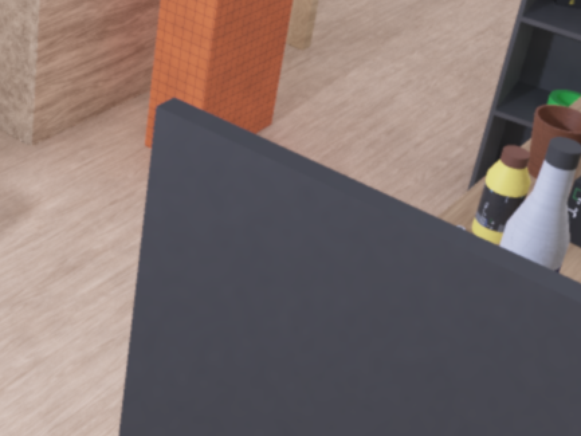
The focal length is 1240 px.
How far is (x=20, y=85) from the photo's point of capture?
2.912 m

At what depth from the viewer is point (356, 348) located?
2.642 feet

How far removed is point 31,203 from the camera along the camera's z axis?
2766mm

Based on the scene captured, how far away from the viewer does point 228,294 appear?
84.9cm

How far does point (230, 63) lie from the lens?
2.942m
